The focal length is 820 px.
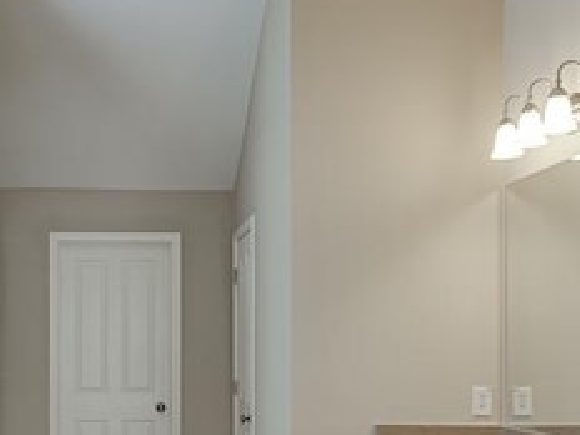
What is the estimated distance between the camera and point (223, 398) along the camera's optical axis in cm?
528

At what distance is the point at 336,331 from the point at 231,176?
1.96 meters

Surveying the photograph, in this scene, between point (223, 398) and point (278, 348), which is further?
point (223, 398)

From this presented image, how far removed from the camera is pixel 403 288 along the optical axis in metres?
3.75

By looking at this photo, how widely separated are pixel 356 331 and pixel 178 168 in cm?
203

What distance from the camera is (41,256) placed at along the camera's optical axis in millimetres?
5131

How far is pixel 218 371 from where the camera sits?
530cm

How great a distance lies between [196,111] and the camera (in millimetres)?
4920

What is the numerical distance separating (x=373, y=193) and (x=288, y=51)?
73cm

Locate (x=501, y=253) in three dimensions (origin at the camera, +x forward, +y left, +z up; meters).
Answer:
(3.86, -0.89, -0.18)

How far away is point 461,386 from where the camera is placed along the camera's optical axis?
12.3 feet

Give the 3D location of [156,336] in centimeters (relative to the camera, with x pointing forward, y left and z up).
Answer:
(528, 87, -77)

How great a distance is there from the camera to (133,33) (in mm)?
4474

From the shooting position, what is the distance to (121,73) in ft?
15.3

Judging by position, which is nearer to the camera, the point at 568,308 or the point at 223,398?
the point at 568,308

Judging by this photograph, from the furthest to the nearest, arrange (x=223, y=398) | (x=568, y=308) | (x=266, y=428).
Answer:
(x=223, y=398) > (x=266, y=428) > (x=568, y=308)

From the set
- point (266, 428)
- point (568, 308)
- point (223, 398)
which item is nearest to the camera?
point (568, 308)

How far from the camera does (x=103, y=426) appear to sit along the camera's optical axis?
514 cm

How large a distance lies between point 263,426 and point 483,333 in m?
1.15

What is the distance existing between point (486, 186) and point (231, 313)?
79.8 inches

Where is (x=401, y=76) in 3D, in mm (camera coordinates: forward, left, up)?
(3890, -452, 595)

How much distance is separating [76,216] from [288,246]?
2.05 meters

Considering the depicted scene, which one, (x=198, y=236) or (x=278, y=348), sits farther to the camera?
(x=198, y=236)
